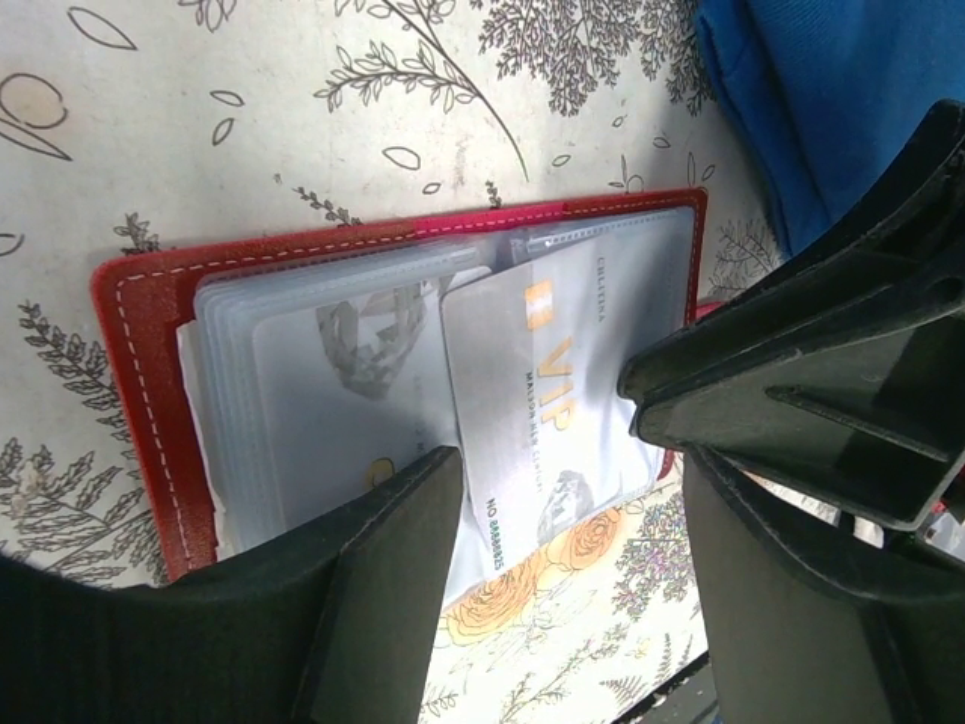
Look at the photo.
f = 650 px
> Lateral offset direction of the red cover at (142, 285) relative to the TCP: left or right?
left
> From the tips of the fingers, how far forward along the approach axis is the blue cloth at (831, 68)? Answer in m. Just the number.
0.10
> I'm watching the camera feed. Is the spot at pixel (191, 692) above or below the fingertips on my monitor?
below
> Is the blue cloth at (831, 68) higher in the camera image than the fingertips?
yes
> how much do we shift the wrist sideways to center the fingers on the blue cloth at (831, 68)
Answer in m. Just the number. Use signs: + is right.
0.07
